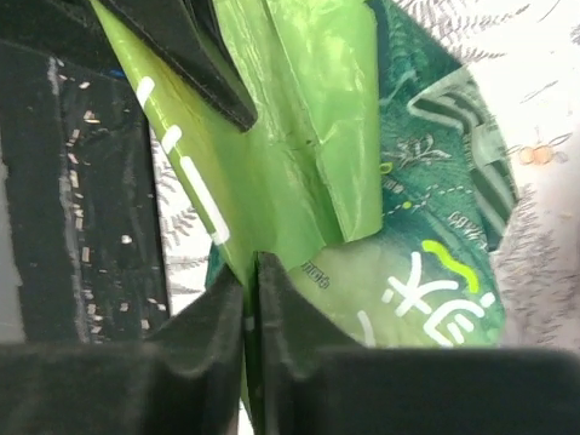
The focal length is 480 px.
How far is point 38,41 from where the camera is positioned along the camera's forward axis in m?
0.103

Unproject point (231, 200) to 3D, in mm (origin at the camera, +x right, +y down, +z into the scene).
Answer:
(-16, -5, 127)

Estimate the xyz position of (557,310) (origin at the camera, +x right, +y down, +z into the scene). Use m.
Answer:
(0.146, 0.051, 0.269)

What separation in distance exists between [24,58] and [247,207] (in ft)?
0.934

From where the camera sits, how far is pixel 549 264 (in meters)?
0.268

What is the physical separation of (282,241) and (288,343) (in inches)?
3.19

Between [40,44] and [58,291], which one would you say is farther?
[58,291]

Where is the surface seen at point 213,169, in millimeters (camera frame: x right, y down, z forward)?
(-20, -13, 122)

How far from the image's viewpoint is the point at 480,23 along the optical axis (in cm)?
26.7

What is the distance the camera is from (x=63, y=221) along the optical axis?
33.1 centimetres

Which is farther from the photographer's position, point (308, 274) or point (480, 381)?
point (308, 274)

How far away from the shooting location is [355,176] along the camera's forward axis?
0.551 feet

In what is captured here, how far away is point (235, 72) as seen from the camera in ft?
0.489

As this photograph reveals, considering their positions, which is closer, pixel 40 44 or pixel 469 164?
pixel 40 44

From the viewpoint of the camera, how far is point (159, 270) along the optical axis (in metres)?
0.320

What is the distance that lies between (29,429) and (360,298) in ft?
0.456

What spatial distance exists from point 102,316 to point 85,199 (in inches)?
3.32

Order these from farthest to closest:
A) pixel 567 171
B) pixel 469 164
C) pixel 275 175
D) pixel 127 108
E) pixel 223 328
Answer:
pixel 127 108, pixel 567 171, pixel 469 164, pixel 275 175, pixel 223 328

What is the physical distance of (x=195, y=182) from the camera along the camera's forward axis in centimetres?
10.9

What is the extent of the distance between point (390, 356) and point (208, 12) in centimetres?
13.3

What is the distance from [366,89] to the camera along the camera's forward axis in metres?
0.173

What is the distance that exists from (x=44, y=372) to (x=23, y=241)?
355mm

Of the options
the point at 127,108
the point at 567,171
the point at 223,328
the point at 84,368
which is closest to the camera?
the point at 84,368
